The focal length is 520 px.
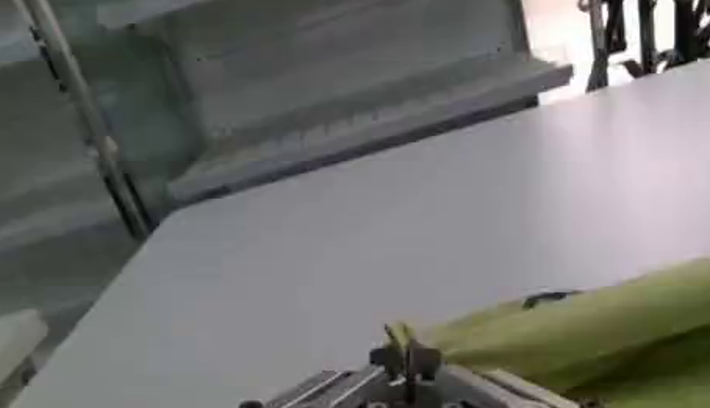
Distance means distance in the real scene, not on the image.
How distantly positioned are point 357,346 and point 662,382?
166mm

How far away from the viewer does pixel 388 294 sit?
0.359 metres

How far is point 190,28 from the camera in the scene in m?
1.380

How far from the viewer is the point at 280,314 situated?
376mm

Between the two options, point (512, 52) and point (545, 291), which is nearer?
point (545, 291)

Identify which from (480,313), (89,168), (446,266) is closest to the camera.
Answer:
(480,313)

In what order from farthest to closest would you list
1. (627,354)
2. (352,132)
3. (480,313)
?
1. (352,132)
2. (480,313)
3. (627,354)

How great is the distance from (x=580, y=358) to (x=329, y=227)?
32.2 centimetres

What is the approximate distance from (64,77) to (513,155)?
836mm

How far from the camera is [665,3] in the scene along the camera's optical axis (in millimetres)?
1155

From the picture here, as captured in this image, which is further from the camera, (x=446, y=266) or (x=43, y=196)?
(x=43, y=196)

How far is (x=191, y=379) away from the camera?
0.334 metres

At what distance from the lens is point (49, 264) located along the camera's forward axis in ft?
5.162

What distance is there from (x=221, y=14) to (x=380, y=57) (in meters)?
0.426

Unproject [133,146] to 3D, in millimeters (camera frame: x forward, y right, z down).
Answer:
(1086, -455, -118)

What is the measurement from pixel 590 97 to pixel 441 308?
437 mm

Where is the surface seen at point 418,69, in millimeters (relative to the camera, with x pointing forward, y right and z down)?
(1416, 174, -363)

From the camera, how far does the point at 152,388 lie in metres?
0.339

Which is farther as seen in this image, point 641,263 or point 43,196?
point 43,196

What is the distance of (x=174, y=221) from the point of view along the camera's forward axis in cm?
67.2

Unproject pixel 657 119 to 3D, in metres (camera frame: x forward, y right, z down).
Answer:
(0.507, 0.303, -0.084)

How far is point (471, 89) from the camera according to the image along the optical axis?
1113mm

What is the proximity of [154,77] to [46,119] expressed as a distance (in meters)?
0.413
